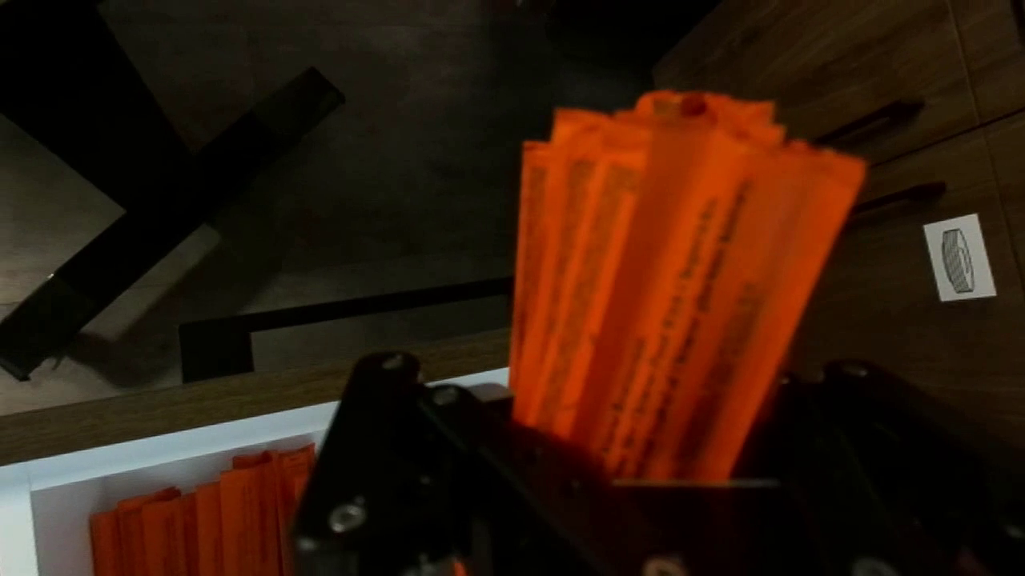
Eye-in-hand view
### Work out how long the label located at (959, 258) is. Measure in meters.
About 0.098m.

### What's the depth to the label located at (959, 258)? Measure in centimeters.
About 70.6cm.

